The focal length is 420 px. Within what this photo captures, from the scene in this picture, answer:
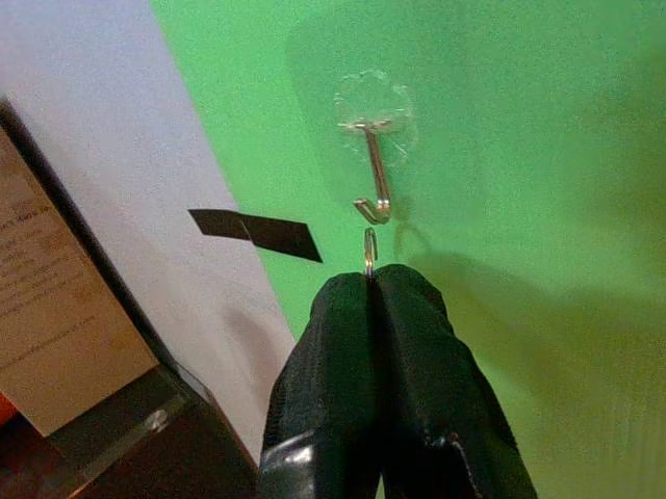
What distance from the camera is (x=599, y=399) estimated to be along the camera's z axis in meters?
0.09

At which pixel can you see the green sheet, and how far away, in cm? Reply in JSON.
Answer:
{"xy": [540, 156], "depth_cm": 7.3}

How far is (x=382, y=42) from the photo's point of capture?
0.275ft

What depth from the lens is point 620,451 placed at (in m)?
0.10

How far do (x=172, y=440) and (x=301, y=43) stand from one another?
0.51 m

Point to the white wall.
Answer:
(135, 156)

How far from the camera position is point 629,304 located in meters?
0.08

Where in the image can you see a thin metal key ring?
[369, 252]

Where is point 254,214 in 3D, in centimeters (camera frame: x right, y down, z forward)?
(-3.2, -1.3, 17.0)

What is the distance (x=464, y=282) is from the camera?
0.338 feet

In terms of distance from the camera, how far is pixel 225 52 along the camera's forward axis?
4.87 inches

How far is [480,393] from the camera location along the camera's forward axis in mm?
63

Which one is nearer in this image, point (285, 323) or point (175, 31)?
point (175, 31)

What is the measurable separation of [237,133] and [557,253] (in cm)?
10.7

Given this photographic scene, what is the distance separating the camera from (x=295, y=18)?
0.10 meters

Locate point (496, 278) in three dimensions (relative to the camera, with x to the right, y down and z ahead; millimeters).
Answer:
(37, 7, 95)

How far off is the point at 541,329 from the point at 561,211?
0.102 feet

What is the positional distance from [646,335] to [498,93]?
5.2cm

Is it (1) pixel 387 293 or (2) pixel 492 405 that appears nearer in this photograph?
(2) pixel 492 405

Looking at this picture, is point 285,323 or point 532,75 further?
point 285,323
